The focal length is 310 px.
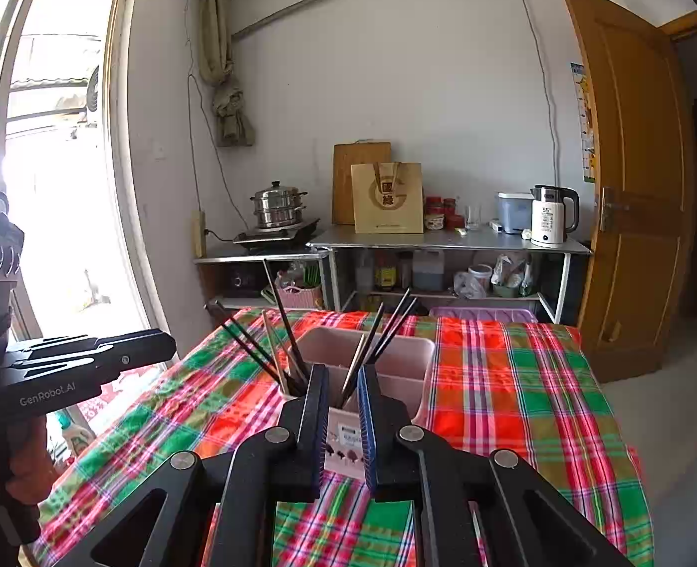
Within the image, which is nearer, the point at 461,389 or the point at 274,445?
the point at 274,445

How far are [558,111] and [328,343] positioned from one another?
5.492ft

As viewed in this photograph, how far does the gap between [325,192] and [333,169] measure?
13.8 cm

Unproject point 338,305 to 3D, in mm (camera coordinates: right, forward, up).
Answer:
(-47, 1378, -98)

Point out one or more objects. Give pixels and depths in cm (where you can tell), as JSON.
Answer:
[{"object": "window", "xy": [54, 163]}, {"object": "pink divided utensil holder", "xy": [407, 362], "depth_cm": 32.4}, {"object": "plaid-covered table", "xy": [517, 386], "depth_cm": 39.9}]

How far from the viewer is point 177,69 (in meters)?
1.102

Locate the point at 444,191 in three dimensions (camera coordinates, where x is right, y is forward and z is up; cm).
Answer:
(49.3, 147.4, 47.5)

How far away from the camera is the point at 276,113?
1549 millimetres

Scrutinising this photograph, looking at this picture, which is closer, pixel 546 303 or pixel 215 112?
pixel 546 303

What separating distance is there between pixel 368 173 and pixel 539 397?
44.50 inches

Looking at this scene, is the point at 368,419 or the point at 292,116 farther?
the point at 292,116

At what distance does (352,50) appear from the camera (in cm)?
131.8

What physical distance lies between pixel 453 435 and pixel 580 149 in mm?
1649

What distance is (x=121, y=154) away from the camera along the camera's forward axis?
1009mm

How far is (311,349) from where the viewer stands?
0.349 metres

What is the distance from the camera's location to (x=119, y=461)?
29.1 centimetres

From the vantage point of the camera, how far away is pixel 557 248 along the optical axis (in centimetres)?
97.8

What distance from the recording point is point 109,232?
3.716 ft
